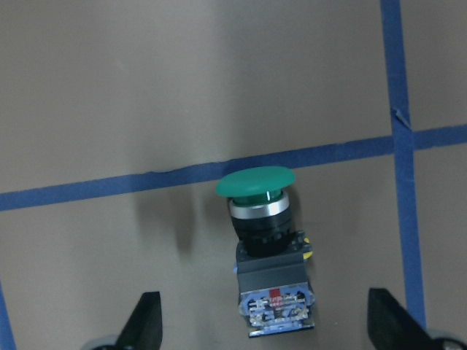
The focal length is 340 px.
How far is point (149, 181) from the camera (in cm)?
18.5
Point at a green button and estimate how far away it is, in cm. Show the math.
Pixel: (260, 184)
Edges: (216, 191), (295, 179)
Size in pixels = √((295 − 216)² + (191 − 179)²) = 80 px
True size ≈ 3.7 cm
Distance from the camera = focal length × true size / size in pixels = 340 × 3.7 / 80 = 15.7 cm
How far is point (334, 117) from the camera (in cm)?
17.8
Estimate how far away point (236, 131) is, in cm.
18.1
